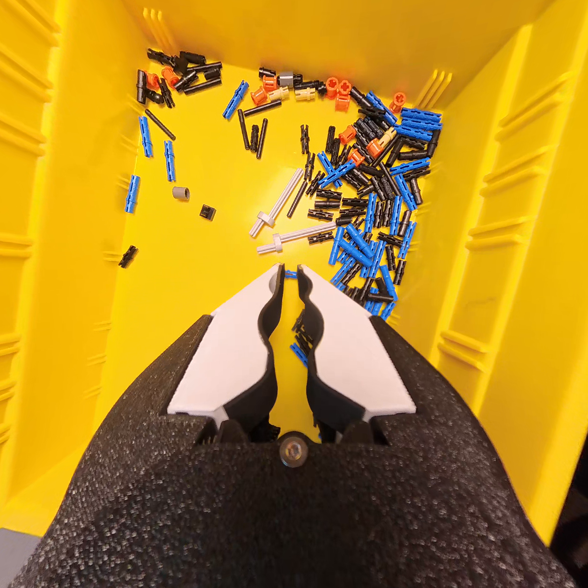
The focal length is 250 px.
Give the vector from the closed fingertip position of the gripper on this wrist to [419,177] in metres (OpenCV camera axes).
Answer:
(0.079, -0.059, 0.002)

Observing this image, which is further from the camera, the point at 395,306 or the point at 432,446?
the point at 395,306

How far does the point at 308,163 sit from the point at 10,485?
9.45 inches

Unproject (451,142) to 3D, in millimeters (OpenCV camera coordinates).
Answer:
(86, -83, 135)

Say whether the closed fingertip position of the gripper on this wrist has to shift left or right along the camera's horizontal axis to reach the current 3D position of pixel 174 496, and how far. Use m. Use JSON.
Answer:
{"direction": "left", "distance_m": 0.022}

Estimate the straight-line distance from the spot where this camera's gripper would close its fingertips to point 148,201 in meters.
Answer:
0.106

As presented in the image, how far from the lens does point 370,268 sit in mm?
157

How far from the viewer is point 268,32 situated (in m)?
0.128

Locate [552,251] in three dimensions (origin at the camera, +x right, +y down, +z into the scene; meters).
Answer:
(0.079, -0.013, 0.075)

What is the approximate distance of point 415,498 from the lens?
0.045m

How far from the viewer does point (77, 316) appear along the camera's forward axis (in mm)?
145

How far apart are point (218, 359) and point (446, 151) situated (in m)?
0.159

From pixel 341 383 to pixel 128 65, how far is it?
0.666ft

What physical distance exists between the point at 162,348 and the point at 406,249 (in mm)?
173

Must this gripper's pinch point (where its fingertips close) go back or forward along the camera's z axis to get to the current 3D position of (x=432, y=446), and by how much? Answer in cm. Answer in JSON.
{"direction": "back", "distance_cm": 9.6}

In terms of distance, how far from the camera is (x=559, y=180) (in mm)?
77

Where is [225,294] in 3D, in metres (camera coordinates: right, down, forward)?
(-0.045, 0.001, 0.164)

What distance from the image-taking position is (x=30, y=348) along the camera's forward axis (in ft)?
0.409

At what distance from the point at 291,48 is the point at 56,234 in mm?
157

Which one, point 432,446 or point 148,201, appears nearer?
point 432,446

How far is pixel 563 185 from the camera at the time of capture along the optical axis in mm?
76

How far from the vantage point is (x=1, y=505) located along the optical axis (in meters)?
0.127

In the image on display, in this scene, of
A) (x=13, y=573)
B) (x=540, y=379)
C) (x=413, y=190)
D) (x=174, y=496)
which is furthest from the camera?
(x=13, y=573)

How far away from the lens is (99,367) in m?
0.167

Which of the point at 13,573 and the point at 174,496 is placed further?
the point at 13,573

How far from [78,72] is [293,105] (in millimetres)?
109

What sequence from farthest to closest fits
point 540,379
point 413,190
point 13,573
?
point 13,573, point 413,190, point 540,379
